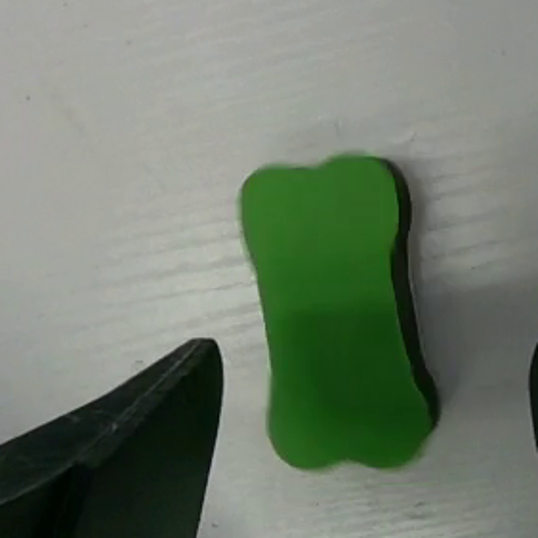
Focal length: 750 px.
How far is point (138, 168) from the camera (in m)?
0.205
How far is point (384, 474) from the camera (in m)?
0.195
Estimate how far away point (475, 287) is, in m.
0.189
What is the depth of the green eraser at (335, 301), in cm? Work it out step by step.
Real size ≈ 7.0 cm
Edge pixels: (318, 164), (357, 463)
Size in pixels = √((357 - 318)² + (463 - 164)²) = 302 px
Distance from the camera = focal length × real size / size in pixels = 750 × 7.0 / 302 = 17.4 cm
